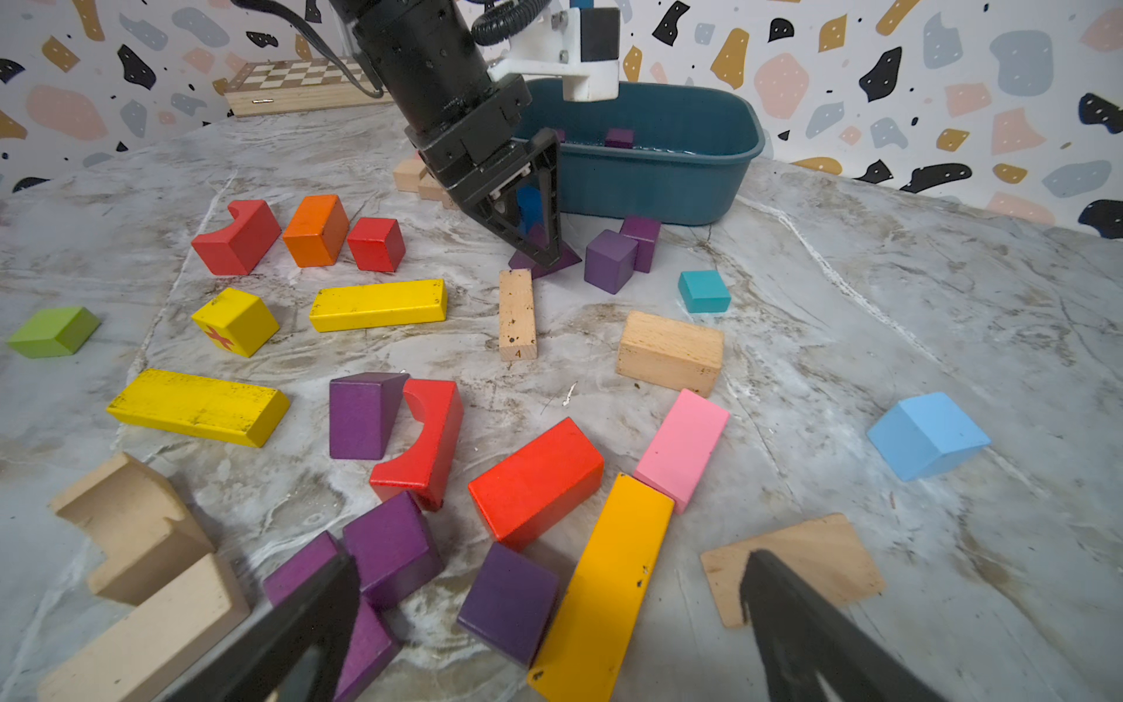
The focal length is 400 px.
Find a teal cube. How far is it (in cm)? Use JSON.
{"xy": [704, 291], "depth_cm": 28.7}
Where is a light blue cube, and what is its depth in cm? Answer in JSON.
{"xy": [926, 433], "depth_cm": 19.5}
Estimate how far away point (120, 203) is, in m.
0.393
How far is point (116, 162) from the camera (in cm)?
45.1
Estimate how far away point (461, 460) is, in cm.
21.9
